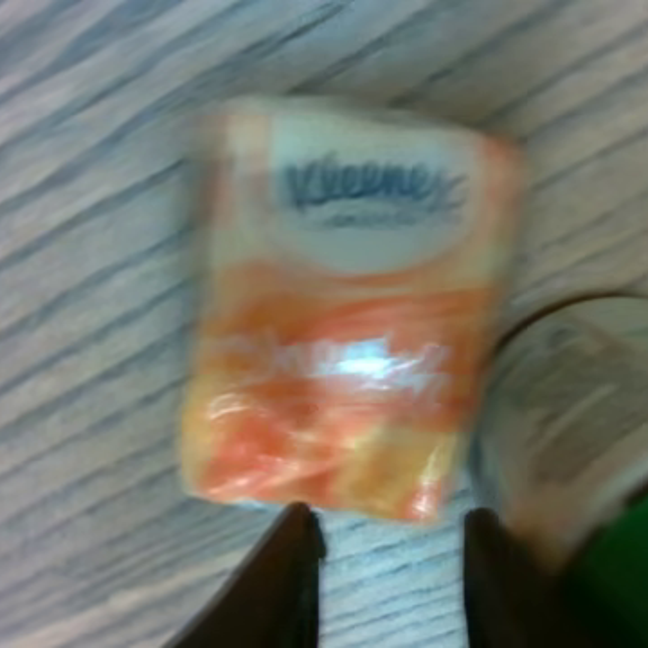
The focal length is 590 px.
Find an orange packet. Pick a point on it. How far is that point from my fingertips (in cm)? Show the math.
Where the fingertips would meet: at (405, 536), depth: about 9.5 cm
Orange packet: at (359, 233), depth: about 9.8 cm
Ahead = object depth - fingertip depth = 9.8 - 9.5 = 0.3 cm
Right of the fingertips: about -0.8 cm
Down from the fingertips: about -5.0 cm
Straight-line distance = sqrt(ahead^2 + right^2 + down^2) = sqrt(0.3^2 + (-0.8)^2 + (-5.0)^2) = 5.1 cm
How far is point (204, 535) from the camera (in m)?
0.144
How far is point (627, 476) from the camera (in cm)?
7.9
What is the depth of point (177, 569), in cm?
14.7
